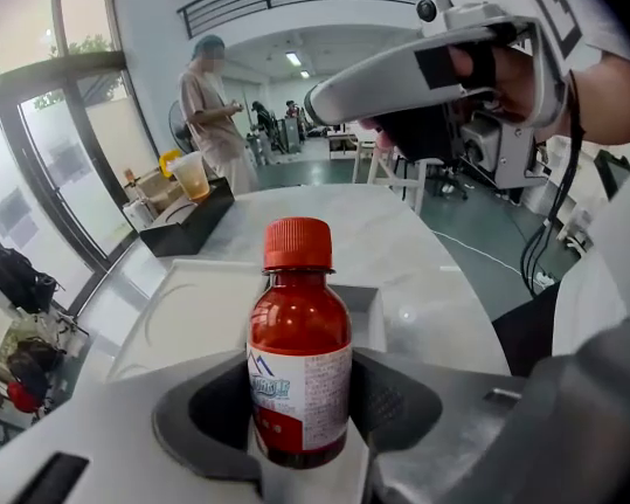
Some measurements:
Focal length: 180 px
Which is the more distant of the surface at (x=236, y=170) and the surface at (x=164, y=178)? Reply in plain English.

It's the surface at (x=164, y=178).

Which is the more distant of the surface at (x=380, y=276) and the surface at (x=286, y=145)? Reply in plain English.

It's the surface at (x=286, y=145).

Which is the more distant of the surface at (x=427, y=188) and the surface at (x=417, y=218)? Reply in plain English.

It's the surface at (x=427, y=188).

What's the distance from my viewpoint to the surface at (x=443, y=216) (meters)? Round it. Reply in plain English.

1.5 meters, roughly.

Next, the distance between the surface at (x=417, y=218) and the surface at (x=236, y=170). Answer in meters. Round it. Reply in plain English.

About 1.2 meters.

